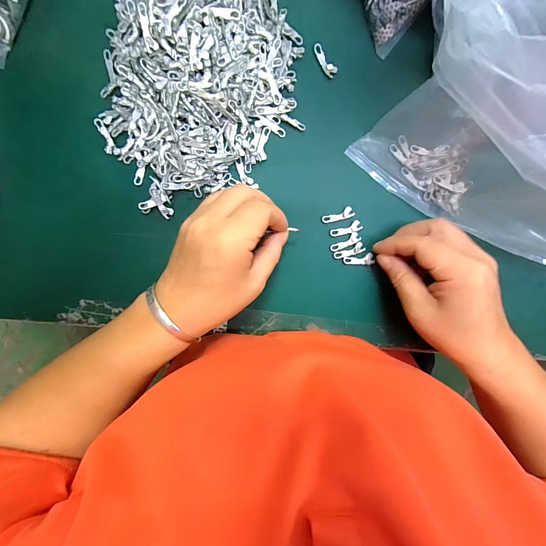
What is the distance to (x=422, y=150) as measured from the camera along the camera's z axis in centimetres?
25.7

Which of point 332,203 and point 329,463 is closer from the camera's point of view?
point 329,463

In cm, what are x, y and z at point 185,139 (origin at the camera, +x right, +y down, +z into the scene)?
(-7.3, -11.1, 24.4)

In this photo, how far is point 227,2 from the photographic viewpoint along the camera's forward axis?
216 mm

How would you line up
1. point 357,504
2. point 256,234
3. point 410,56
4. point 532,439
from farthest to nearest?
1. point 410,56
2. point 532,439
3. point 256,234
4. point 357,504

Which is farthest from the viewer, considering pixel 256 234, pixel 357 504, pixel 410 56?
pixel 410 56

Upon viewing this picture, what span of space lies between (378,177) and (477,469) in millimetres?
219

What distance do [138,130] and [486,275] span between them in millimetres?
285

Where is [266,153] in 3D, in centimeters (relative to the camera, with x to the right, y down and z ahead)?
(-0.6, -10.4, 25.8)

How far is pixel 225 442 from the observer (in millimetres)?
154

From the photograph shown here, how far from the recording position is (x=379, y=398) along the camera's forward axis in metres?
0.186

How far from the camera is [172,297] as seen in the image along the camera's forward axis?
0.202 meters

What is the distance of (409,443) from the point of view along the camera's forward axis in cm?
15.9

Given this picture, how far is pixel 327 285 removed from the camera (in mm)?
277

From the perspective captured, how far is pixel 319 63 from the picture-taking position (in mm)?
248

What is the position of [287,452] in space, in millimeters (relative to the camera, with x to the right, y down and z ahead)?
(8, 95, 156)

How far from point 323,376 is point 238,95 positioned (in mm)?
225

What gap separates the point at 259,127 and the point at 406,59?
137mm

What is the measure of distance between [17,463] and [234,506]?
0.149 meters

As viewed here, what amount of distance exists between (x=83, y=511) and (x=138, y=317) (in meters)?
0.108

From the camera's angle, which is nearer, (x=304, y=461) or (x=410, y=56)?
(x=304, y=461)

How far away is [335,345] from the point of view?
9.65 inches

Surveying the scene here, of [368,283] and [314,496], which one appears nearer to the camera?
[314,496]
